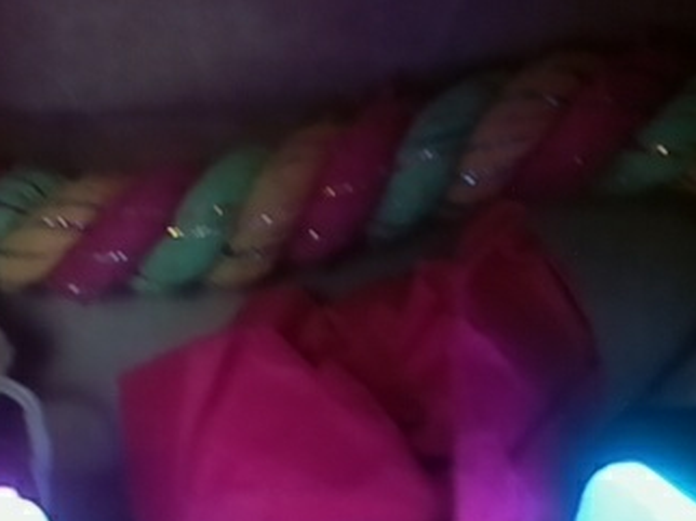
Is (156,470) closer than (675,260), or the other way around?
(156,470)

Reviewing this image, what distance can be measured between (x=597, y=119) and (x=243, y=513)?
0.195 ft

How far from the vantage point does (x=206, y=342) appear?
0.254 ft

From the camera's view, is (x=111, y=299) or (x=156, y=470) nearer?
(x=156, y=470)

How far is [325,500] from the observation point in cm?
6.6

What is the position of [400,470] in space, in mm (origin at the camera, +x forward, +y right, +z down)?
(65, 5, 19)

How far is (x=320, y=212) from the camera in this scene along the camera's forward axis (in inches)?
3.58

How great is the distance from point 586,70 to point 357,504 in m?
0.058

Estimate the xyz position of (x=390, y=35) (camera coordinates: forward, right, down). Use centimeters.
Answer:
(8.8, 0.5, -2.8)

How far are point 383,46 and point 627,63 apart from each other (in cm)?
2.9

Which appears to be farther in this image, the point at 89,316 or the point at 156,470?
the point at 89,316

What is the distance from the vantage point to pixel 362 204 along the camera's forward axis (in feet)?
0.299

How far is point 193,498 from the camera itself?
7.1cm

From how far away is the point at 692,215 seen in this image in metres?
0.102

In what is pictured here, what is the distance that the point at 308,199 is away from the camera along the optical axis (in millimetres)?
91

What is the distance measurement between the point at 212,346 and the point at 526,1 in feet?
0.175

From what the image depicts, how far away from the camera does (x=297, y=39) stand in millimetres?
90

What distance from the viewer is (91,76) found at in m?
0.095

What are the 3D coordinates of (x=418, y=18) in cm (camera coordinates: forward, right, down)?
(8.6, 0.9, -2.9)
